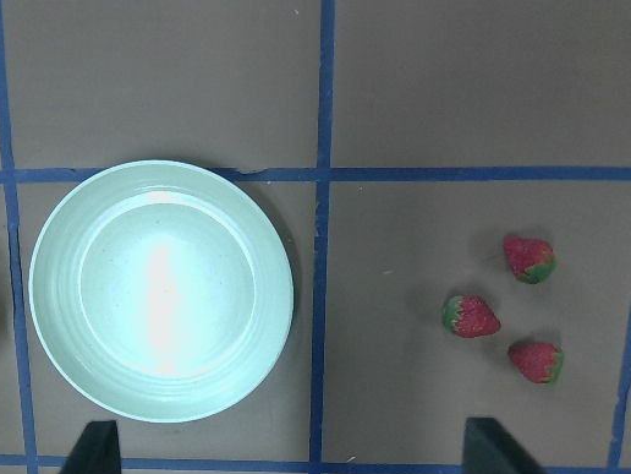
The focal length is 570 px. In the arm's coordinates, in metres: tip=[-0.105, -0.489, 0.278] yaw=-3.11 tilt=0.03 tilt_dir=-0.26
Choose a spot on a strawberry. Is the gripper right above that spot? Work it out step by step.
Strawberry: at (468, 317)
Spot straight below the gripper: (284, 273)
Offset right in the image ≈ 0.131 m
Offset up in the image ≈ -0.031 m
Image right, in the arm's axes = (cos(yaw), sin(yaw)) = (cos(-3.11), sin(-3.11)) = (-1.000, -0.032)
Image up, in the arm's axes = (-sin(yaw), cos(yaw)) = (0.032, -1.000)
Move = offset right * image right + offset up * image up = 0.131 * (-1.000, -0.032) + (-0.031) * (0.032, -1.000) = (-0.132, 0.027) m
Goal = tip + move = (-0.105, -0.489) + (-0.132, 0.027) = (-0.237, -0.462) m
Length of the move = sqrt((-0.132)^2 + 0.027^2) = 0.135 m
Lined up (within 0.02 m)? 0.135 >= 0.02, so no
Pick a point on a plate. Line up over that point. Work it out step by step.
Plate: at (162, 293)
Spot straight below the gripper: (284, 273)
Offset right in the image ≈ -0.094 m
Offset up in the image ≈ -0.016 m
Image right, in the arm's axes = (cos(yaw), sin(yaw)) = (cos(-3.11), sin(-3.11)) = (-1.000, -0.032)
Image up, in the arm's axes = (-sin(yaw), cos(yaw)) = (0.032, -1.000)
Move = offset right * image right + offset up * image up = -0.094 * (-1.000, -0.032) + (-0.016) * (0.032, -1.000) = (0.093, 0.019) m
Goal = tip + move = (-0.105, -0.489) + (0.093, 0.019) = (-0.012, -0.470) m
Length of the move = sqrt(0.093^2 + 0.019^2) = 0.095 m
Lined up before moving (within 0.02 m)? 0.095 >= 0.02, so no
